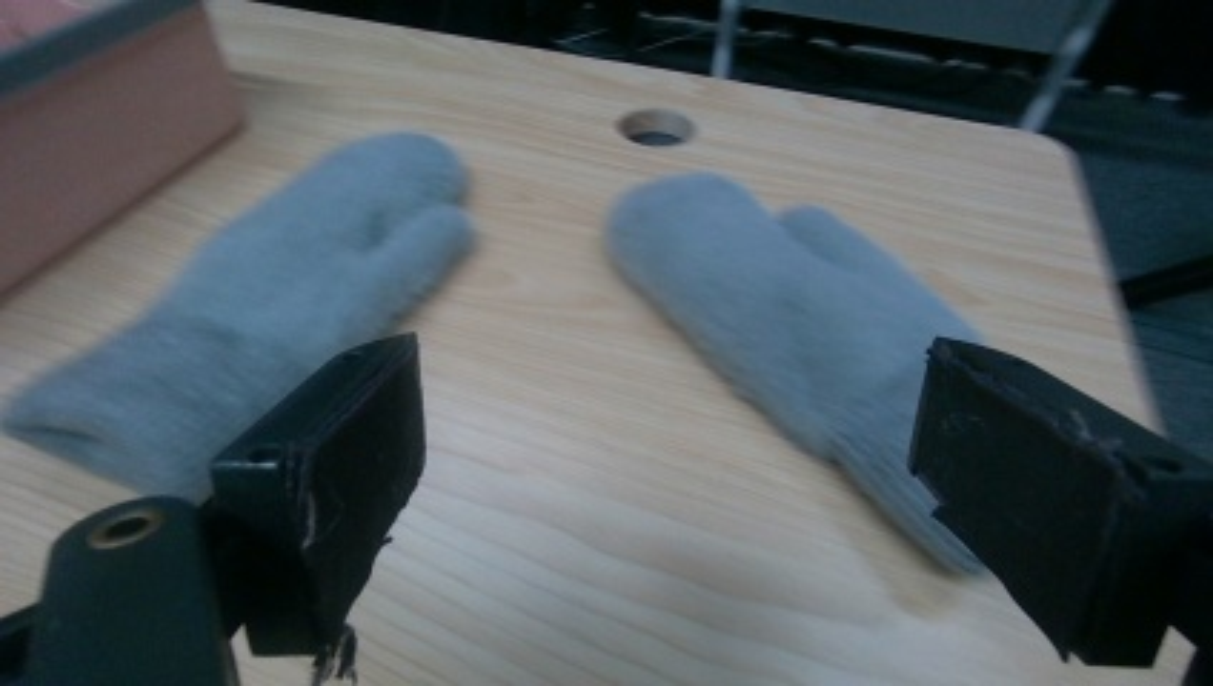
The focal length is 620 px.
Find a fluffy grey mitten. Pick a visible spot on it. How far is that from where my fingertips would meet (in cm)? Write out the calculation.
Where the fingertips would meet: at (654, 378), depth: about 11.2 cm
Fluffy grey mitten: at (296, 287), depth: about 25.4 cm
Ahead = object depth - fingertip depth = 25.4 - 11.2 = 14.2 cm
Right of the fingertips: about -13.6 cm
Down from the fingertips: about -2.9 cm
Distance = sqrt(ahead^2 + right^2 + down^2) = sqrt(14.2^2 + (-13.6)^2 + (-2.9)^2) = 19.9 cm
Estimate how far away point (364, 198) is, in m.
0.293
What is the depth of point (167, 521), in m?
0.059
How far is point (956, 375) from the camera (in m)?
0.083
